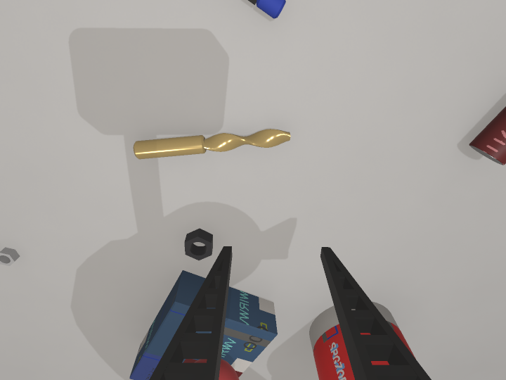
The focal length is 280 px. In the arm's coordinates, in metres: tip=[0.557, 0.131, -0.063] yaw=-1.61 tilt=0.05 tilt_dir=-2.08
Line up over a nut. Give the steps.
Nut: pixel (196, 249)
Spot straight below the gripper: (269, 210)
Offset right in the picture ≈ -0.046 m
Offset up in the picture ≈ -0.025 m
Picture right, in the arm's axes = (cos(yaw), sin(yaw)) = (cos(-1.61), sin(-1.61)) = (-0.039, -0.999)
Picture up, in the arm's axes = (-sin(yaw), cos(yaw)) = (0.999, -0.039)
Move = offset right × picture right + offset up × picture up = -0.046 × (-0.039, -0.999) + (-0.025) × (0.999, -0.039) = (-0.023, 0.047) m
New position = tip + move = (0.557, 0.131) + (-0.023, 0.047) = (0.534, 0.178) m
Distance to move = √((-0.023)² + 0.047²) = 0.052 m
Already lined up (within 0.02 m)? 0.052 ≥ 0.02, so no
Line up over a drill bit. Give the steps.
Drill bit: pixel (206, 143)
Spot straight below the gripper: (269, 210)
Offset right in the picture ≈ -0.033 m
Offset up in the picture ≈ 0.045 m
Picture right, in the arm's axes = (cos(yaw), sin(yaw)) = (cos(-1.61), sin(-1.61)) = (-0.039, -0.999)
Picture up, in the arm's axes = (-sin(yaw), cos(yaw)) = (0.999, -0.039)
Move = offset right × picture right + offset up × picture up = -0.033 × (-0.039, -0.999) + 0.045 × (0.999, -0.039) = (0.046, 0.031) m
New position = tip + move = (0.557, 0.131) + (0.046, 0.031) = (0.603, 0.162) m
Distance to move = √(0.046² + 0.031²) = 0.055 m
Already lined up (within 0.02 m)? 0.055 ≥ 0.02, so no
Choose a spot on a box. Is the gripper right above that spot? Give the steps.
Box: pixel (239, 328)
Spot straight below the gripper: (269, 210)
Offset right in the picture ≈ -0.020 m
Offset up in the picture ≈ -0.071 m
Picture right, in the arm's axes = (cos(yaw), sin(yaw)) = (cos(-1.61), sin(-1.61)) = (-0.039, -0.999)
Picture up, in the arm's axes = (-sin(yaw), cos(yaw)) = (0.999, -0.039)
Move = offset right × picture right + offset up × picture up = -0.020 × (-0.039, -0.999) + (-0.071) × (0.999, -0.039) = (-0.070, 0.023) m
New position = tip + move = (0.557, 0.131) + (-0.070, 0.023) = (0.487, 0.154) m
Distance to move = √((-0.070)² + 0.023²) = 0.074 m
Lined up (within 0.02 m)? 0.074 ≥ 0.02, so no
